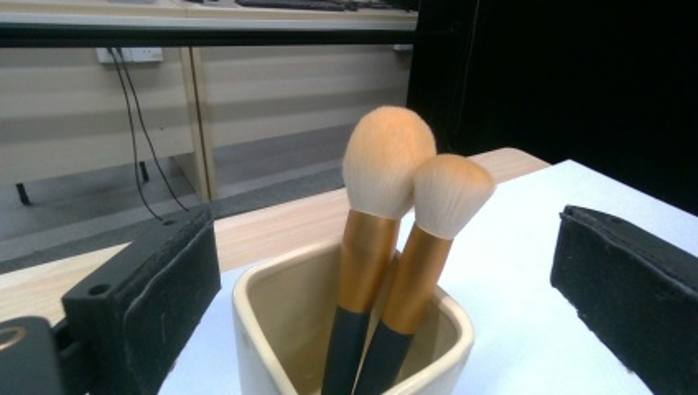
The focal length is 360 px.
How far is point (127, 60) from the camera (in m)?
1.06
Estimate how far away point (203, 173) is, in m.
1.42
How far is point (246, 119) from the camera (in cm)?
142.7
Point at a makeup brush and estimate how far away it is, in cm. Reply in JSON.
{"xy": [455, 185], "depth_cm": 13.2}
